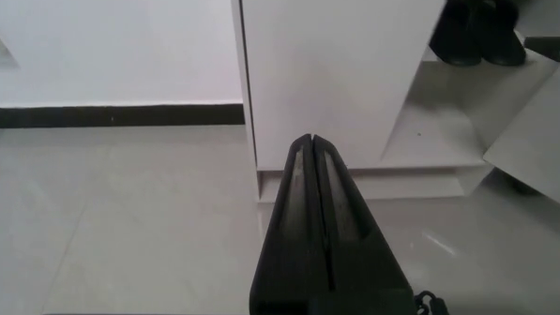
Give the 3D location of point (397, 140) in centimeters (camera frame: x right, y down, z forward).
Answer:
(23.6, -3.5, 60.8)

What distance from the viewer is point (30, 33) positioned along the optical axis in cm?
60.9

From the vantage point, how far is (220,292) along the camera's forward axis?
22.26 inches

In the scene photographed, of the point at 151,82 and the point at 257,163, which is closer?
the point at 257,163

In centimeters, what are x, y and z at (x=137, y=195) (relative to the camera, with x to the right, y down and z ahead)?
(-31.7, 8.5, 67.8)

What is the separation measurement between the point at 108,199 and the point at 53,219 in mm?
111

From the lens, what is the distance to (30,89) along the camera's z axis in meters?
0.701

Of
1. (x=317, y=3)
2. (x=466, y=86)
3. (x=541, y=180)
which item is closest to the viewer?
(x=317, y=3)

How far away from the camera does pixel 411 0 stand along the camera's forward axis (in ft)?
1.130

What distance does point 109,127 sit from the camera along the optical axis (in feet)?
2.562

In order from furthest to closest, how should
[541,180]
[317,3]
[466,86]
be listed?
[466,86], [541,180], [317,3]

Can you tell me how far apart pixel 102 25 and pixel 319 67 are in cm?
47.1

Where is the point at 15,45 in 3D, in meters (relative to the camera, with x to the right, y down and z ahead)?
(-0.543, -0.230, 0.627)

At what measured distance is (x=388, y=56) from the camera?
1.312 ft

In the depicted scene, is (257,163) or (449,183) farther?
(449,183)

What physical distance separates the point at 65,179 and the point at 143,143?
184 millimetres

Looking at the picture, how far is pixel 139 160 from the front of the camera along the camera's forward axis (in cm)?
72.9

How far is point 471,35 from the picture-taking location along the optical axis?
48.5cm

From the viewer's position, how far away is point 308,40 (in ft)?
1.233

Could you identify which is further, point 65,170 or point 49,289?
point 65,170

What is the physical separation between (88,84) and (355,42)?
0.621 m

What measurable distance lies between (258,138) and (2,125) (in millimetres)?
705

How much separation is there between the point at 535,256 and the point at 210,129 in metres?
0.793
